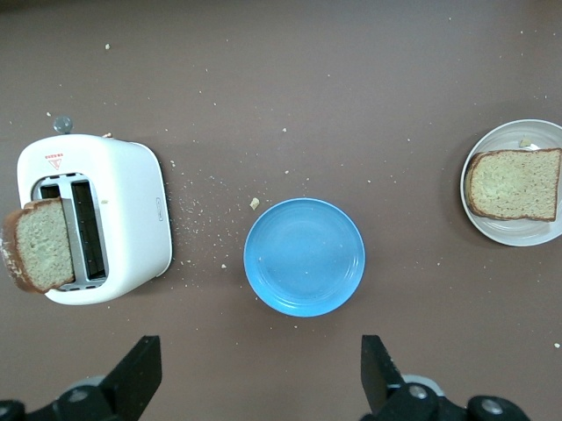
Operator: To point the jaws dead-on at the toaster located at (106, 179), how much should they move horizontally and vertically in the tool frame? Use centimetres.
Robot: Left: 21.2 cm; up: 8.3 cm
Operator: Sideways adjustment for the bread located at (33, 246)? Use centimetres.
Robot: Left: 27.4 cm
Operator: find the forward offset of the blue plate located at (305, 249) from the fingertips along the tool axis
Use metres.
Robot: 0.406 m
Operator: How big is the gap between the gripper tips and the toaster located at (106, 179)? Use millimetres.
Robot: 351 mm
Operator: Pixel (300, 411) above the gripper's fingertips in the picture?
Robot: No
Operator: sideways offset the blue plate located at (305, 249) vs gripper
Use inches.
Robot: Right: 1.8 in
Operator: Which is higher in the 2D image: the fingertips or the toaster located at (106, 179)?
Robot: The toaster located at (106, 179)
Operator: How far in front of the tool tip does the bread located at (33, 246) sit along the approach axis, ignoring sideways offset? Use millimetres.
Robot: 218 mm
